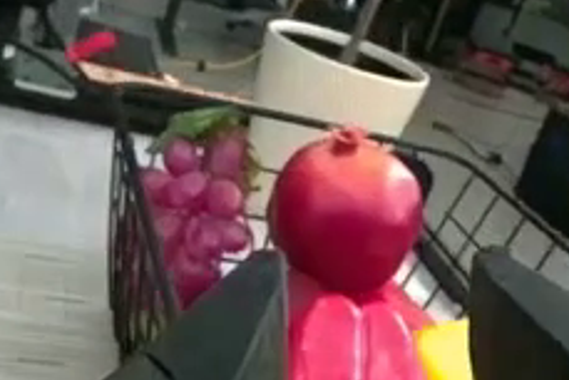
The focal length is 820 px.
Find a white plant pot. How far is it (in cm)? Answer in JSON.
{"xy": [309, 85], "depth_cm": 57.0}
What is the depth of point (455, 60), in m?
5.139
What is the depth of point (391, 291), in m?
0.421
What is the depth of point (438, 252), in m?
0.634
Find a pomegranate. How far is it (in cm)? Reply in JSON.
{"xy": [349, 194], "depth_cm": 39.1}
